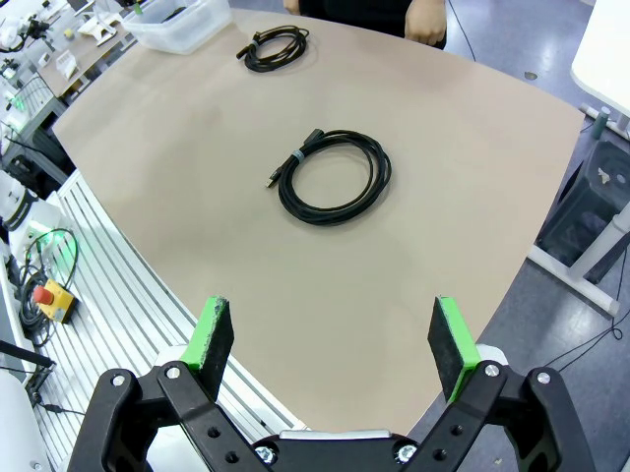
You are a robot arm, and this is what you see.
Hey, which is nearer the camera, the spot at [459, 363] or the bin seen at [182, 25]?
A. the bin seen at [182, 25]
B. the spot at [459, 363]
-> B
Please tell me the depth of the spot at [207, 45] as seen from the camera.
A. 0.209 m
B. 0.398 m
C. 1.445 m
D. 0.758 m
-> D
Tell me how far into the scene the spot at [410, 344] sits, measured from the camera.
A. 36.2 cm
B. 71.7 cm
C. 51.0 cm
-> A
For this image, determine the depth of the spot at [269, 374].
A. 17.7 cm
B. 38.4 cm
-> B
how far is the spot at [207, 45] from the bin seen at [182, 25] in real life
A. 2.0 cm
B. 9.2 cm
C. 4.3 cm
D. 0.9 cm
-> B
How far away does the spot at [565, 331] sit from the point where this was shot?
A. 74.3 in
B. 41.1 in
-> B
